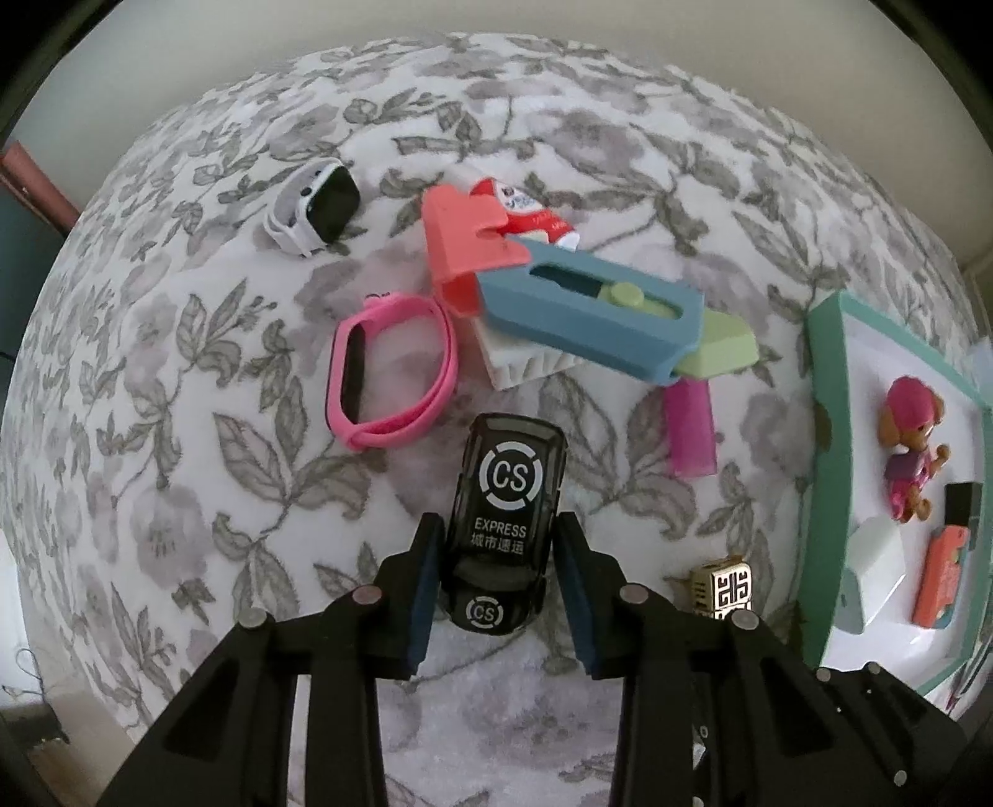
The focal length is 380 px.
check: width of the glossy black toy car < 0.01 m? Nope
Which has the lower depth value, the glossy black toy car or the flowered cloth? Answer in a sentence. That would be the glossy black toy car.
